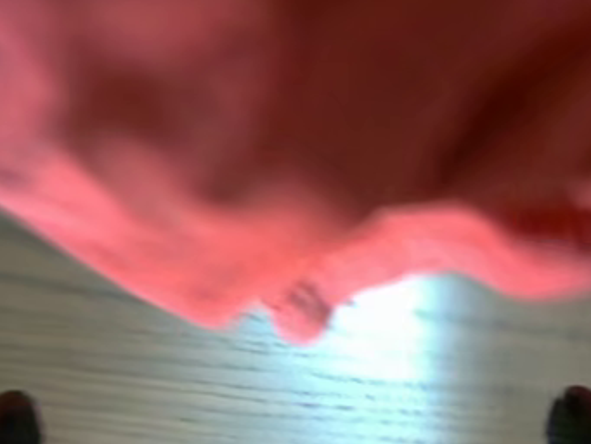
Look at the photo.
Work out how the tool tip must move in its own frame to touch the coral cloth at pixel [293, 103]. Answer in centimeters.
Right by 0.0 cm, then up by 3.7 cm, then forward by 6.8 cm
